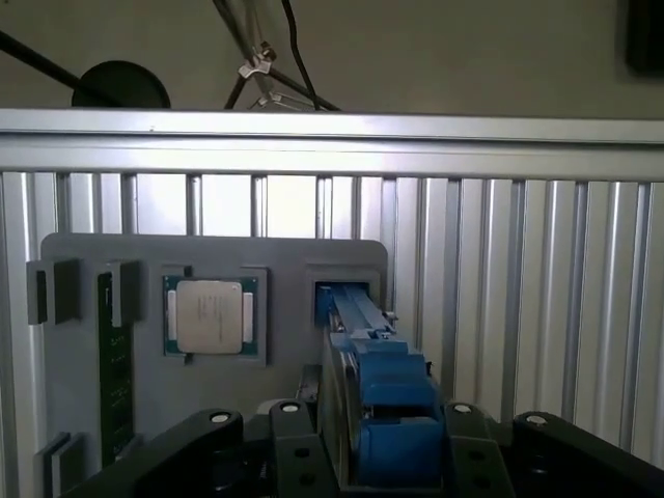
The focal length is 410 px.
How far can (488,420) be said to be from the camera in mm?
114

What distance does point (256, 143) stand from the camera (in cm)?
24.7

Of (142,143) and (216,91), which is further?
(216,91)

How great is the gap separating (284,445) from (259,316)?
0.146 m

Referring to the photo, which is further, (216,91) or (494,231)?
(216,91)

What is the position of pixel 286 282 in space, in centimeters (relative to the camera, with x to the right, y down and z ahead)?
(-2.6, 1.6, 24.3)

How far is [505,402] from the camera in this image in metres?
0.264

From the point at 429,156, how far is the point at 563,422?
0.593 feet

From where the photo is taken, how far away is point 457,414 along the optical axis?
11.0 centimetres

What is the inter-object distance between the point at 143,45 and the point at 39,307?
100.5 centimetres

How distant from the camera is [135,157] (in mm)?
244

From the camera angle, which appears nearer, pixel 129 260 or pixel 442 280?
pixel 129 260

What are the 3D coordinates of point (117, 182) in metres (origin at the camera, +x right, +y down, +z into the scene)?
(-0.129, -0.044, 0.246)

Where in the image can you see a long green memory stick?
(115, 385)

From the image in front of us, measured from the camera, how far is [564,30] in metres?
1.050

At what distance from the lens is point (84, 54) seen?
1.002 m

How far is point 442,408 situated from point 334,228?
6.07 inches

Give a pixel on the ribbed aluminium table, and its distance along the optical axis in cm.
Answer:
[519, 312], 26.1 cm

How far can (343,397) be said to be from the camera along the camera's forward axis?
5.15 inches
